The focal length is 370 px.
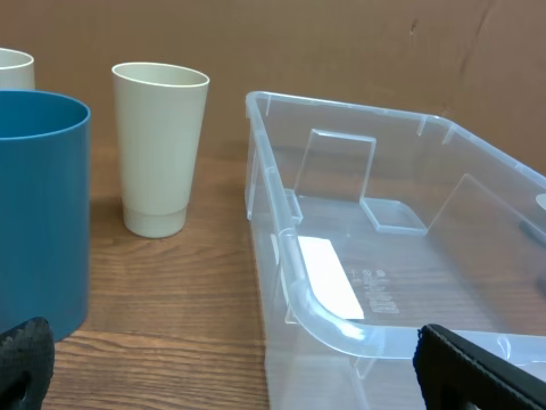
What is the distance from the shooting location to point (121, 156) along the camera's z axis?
34.9cm

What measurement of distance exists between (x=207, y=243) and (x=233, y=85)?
27.0cm

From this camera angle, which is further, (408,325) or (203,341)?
(408,325)

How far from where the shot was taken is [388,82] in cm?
58.4

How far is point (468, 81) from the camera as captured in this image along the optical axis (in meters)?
0.600

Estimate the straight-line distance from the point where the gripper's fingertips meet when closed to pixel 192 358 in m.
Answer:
0.202

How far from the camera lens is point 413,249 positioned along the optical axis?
0.463 metres

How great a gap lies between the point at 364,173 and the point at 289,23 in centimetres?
23.4

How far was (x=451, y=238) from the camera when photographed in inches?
18.43

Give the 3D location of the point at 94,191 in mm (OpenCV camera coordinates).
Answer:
(-224, -17, 446)

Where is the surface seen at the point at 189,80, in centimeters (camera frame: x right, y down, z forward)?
(-8.5, -12.6, 36.6)

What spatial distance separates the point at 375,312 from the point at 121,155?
28.4 centimetres

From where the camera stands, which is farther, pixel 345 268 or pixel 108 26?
pixel 108 26

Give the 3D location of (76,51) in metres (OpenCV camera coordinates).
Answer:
(-0.280, -0.219, 0.501)

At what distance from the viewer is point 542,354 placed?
16.6 cm

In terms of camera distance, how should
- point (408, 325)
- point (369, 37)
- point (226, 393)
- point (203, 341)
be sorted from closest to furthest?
point (226, 393), point (203, 341), point (408, 325), point (369, 37)

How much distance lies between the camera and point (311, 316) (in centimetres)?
15.2

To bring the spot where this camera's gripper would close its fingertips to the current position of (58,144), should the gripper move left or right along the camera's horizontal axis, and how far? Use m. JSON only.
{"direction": "left", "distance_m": 0.104}

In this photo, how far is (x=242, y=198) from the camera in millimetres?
502

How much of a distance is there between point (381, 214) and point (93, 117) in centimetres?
45.4

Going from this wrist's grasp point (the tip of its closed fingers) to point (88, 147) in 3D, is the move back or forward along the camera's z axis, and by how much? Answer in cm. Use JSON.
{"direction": "forward", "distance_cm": 12.0}

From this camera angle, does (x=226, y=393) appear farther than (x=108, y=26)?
No

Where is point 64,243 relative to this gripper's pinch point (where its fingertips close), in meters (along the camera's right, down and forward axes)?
(-0.122, -0.010, 0.126)

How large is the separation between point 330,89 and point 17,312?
500 millimetres

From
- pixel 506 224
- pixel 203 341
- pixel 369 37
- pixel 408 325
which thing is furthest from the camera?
pixel 369 37

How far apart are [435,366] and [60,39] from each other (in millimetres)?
588

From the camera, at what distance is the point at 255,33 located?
0.520 metres
